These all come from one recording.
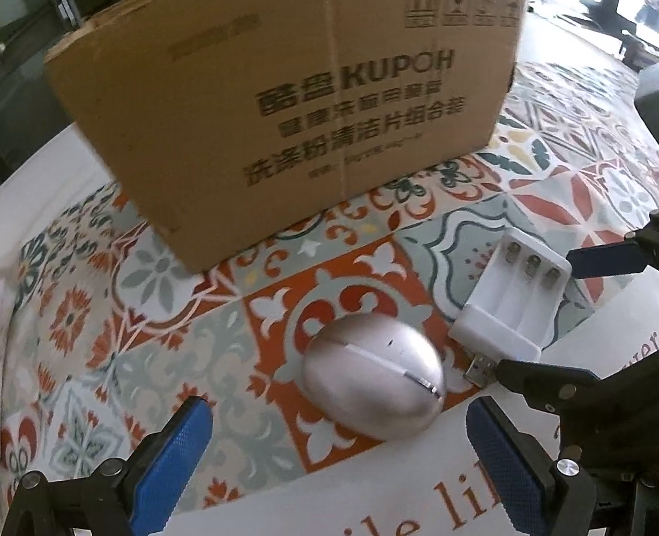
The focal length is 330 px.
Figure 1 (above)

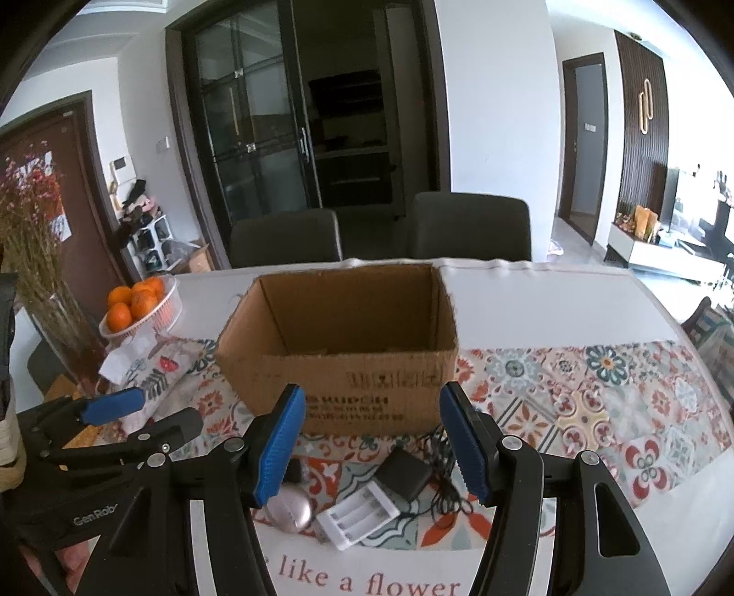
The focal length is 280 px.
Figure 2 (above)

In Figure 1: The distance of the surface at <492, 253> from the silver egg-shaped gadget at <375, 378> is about four inches.
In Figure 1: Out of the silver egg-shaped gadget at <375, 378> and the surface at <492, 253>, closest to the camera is the silver egg-shaped gadget at <375, 378>.
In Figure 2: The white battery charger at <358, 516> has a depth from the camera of nine inches.
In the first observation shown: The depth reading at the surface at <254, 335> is seven inches.
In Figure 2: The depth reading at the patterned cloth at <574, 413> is twelve inches.
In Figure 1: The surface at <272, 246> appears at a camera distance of eight inches.
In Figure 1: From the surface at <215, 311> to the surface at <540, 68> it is nineteen inches.
